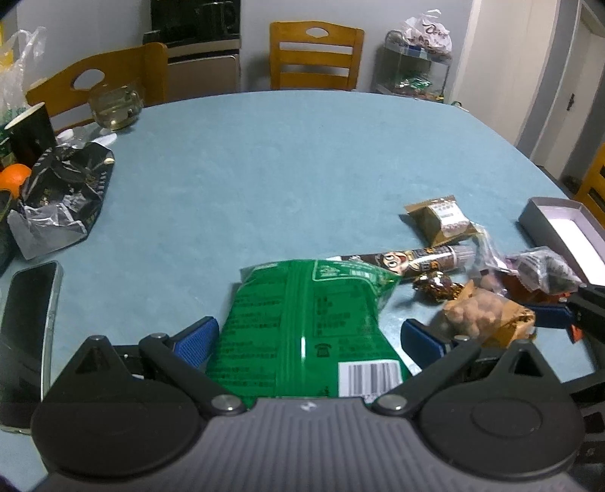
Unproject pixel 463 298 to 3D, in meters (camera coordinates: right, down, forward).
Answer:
(0.138, 0.041, 0.215)

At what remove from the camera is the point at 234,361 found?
4.38 inches

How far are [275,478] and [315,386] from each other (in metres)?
0.060

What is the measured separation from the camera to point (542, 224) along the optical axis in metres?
0.274

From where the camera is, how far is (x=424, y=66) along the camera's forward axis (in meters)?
1.210

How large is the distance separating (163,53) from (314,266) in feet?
1.944

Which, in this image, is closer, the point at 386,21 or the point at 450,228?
the point at 450,228

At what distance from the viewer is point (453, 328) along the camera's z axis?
20.6 cm

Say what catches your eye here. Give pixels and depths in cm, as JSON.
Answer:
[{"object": "green bag", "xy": [310, 322], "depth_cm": 11.9}]

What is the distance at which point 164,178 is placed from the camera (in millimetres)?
311

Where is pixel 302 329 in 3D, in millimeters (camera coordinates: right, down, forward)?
(-1, 33, 117)

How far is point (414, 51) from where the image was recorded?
101.6 centimetres

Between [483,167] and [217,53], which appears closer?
[483,167]

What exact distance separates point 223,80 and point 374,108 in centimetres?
67.7

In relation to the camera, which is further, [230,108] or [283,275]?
[230,108]

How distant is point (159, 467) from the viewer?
3.9 cm

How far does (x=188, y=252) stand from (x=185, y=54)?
37.58 inches

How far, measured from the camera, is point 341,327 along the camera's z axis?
0.116 m
